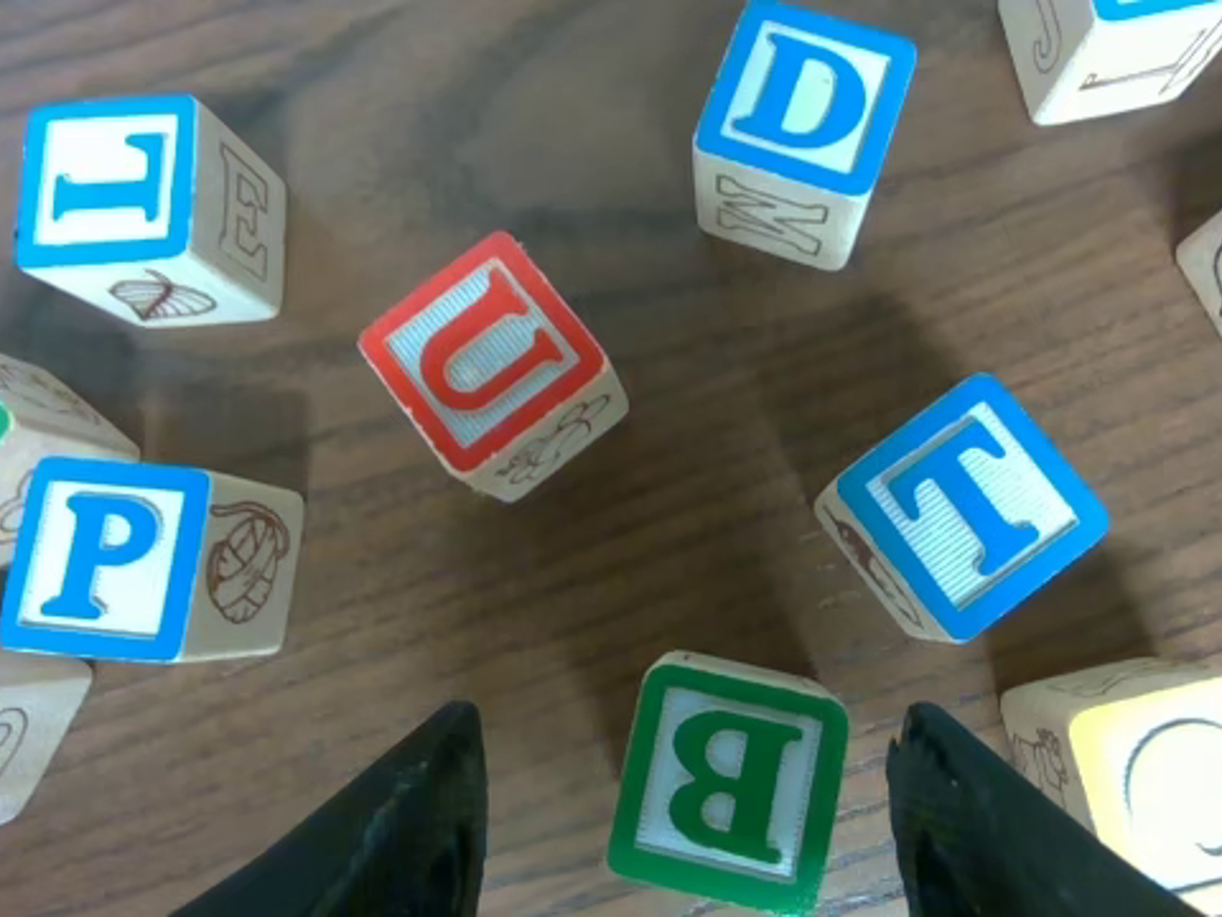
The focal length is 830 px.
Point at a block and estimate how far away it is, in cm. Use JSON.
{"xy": [803, 113], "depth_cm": 13.1}
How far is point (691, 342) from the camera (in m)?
0.155
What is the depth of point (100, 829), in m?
0.144
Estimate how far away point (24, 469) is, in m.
0.135
